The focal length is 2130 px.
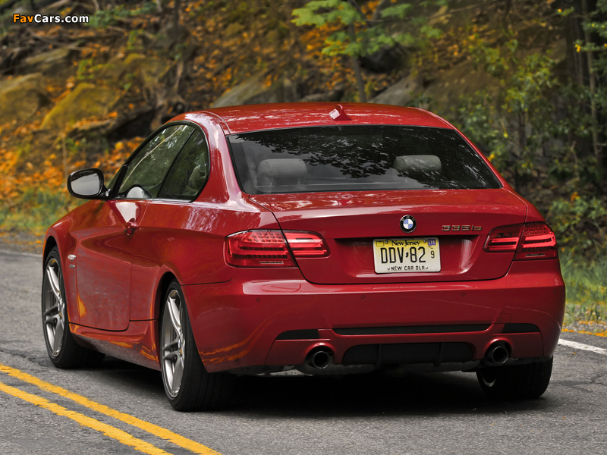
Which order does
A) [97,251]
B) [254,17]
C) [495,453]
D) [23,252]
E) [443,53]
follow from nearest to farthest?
[495,453]
[97,251]
[23,252]
[443,53]
[254,17]

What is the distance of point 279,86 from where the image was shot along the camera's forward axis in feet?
146

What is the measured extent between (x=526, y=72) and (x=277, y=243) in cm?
1968

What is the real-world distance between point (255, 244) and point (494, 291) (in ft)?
4.12

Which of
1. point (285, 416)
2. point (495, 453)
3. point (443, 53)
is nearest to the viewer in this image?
point (495, 453)

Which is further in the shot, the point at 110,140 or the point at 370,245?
the point at 110,140

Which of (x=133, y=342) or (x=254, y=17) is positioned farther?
(x=254, y=17)

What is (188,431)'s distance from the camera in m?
10.5

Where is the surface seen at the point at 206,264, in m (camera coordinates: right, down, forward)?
(-0.50, 0.19, 10.83)

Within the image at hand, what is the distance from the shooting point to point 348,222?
34.2 ft

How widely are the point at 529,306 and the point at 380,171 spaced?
1.20m

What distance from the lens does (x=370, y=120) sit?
12.5m

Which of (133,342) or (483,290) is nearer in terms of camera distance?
(483,290)

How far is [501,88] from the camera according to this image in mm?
33531

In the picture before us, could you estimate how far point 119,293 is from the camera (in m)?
13.1

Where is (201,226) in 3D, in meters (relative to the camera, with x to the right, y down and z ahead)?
(-0.53, -0.01, 11.11)

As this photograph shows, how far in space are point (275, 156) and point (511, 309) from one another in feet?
5.41

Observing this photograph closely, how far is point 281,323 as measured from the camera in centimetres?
1037

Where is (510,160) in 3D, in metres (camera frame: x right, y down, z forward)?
(2.98, -0.97, 30.69)

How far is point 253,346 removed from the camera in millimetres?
10453

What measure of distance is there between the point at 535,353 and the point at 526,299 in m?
0.40

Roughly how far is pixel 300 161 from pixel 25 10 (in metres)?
48.9

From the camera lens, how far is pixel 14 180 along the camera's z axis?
49.2 metres
